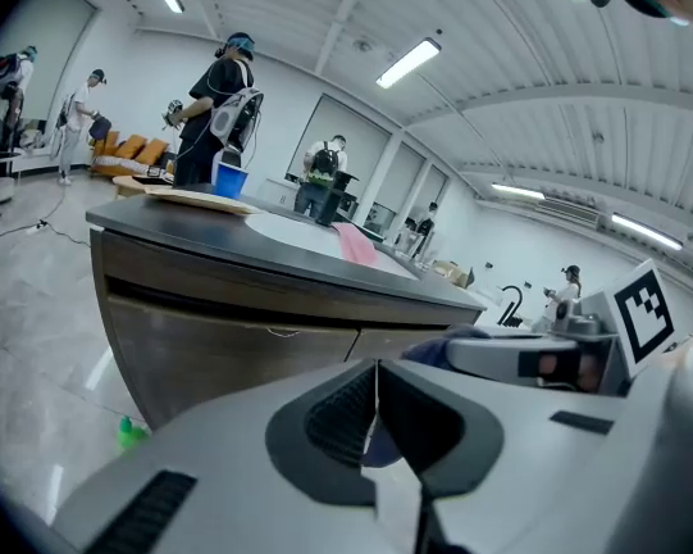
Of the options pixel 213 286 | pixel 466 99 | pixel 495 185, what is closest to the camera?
pixel 213 286

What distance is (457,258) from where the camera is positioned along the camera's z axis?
495.6 cm

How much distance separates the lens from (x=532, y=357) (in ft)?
0.310

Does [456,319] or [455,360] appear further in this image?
[456,319]

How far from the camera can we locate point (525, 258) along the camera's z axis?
3298 mm

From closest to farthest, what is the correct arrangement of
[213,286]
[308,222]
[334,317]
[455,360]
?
[455,360] → [213,286] → [334,317] → [308,222]

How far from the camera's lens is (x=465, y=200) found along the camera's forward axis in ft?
14.140

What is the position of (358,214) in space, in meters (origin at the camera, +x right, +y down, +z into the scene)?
(0.225, -1.292, 3.899)

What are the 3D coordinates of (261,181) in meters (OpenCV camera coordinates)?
(-1.494, -1.627, 3.056)

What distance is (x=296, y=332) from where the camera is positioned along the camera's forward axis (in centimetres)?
27.9

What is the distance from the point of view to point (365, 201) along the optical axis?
150.02 inches

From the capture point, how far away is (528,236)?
3.263m

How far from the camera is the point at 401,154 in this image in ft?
11.736

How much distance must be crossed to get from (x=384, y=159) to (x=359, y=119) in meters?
0.942

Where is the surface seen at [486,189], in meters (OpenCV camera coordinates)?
(3.613, -2.309, 4.013)

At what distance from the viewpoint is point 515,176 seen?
98.73 inches

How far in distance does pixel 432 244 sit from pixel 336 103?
12.705 feet

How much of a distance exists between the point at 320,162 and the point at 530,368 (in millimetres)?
2384

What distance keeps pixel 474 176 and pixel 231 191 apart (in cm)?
517.1

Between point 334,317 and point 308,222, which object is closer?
point 334,317

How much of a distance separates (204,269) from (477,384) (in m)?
0.252

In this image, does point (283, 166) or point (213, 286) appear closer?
point (213, 286)

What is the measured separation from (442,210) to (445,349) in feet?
16.327
